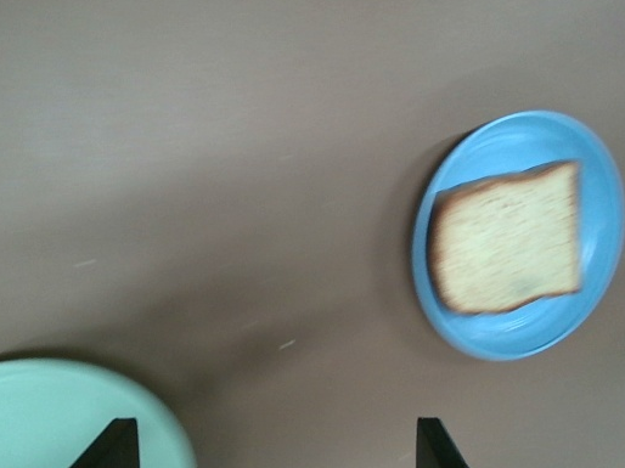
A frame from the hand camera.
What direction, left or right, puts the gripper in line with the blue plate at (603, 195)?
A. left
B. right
B
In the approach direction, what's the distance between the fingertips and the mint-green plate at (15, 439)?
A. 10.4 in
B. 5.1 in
B
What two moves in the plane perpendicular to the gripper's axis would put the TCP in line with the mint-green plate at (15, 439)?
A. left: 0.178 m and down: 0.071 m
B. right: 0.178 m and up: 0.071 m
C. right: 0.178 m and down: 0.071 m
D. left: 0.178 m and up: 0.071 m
A
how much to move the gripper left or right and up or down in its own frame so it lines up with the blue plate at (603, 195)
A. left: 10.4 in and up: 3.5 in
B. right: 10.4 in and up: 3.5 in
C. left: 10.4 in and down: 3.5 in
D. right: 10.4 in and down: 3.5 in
B
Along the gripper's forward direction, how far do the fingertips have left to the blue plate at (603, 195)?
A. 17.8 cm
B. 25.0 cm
B
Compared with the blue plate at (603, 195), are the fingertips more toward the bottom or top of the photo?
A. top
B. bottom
B
